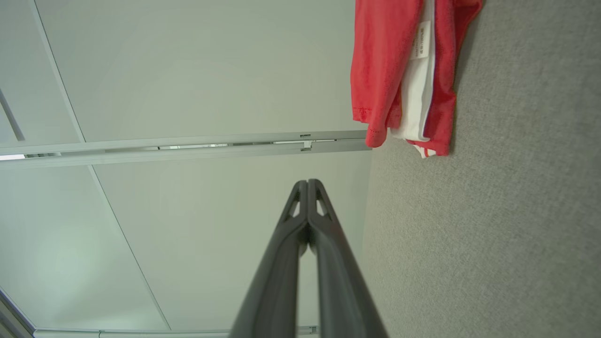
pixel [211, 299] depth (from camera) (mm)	1026
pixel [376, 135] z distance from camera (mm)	225
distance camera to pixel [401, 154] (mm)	259
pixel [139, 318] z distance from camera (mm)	1049
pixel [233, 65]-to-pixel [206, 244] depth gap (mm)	256
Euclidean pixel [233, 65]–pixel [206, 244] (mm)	652
